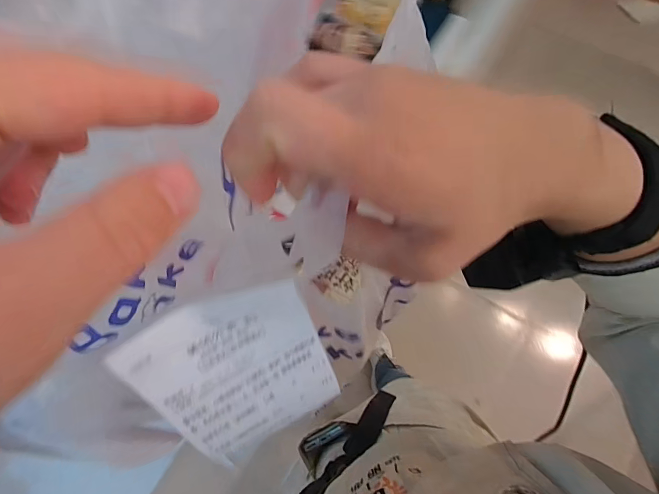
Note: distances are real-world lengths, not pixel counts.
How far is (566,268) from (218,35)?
8.01 inches

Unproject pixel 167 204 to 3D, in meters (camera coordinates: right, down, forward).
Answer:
(-0.039, -0.010, 0.089)

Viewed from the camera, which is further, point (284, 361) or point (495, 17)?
point (495, 17)

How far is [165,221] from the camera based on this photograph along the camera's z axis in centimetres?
8.7

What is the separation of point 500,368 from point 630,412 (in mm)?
1107

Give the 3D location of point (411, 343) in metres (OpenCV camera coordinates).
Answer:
(0.329, 0.388, 1.469)

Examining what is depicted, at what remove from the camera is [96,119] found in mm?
89

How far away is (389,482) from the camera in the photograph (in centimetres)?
30.6

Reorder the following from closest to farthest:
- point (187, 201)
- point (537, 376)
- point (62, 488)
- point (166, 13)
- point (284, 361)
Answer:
point (187, 201)
point (166, 13)
point (284, 361)
point (62, 488)
point (537, 376)

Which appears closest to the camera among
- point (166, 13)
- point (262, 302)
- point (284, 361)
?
point (166, 13)

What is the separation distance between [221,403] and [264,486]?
4.640 ft

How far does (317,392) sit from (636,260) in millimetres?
189

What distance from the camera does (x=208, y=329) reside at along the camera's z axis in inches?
6.23

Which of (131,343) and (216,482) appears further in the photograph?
(216,482)

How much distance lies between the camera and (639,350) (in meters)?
0.245

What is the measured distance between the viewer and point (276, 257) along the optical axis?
0.529 feet

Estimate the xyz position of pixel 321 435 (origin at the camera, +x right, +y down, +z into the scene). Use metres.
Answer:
(-0.012, 0.265, 0.515)

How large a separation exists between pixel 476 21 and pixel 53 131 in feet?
6.092

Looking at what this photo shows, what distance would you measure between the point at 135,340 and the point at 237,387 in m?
0.058

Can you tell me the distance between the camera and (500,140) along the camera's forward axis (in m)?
0.133

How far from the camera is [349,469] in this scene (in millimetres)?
394

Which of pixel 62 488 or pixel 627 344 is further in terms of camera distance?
pixel 62 488

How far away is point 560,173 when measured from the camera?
13.9 cm
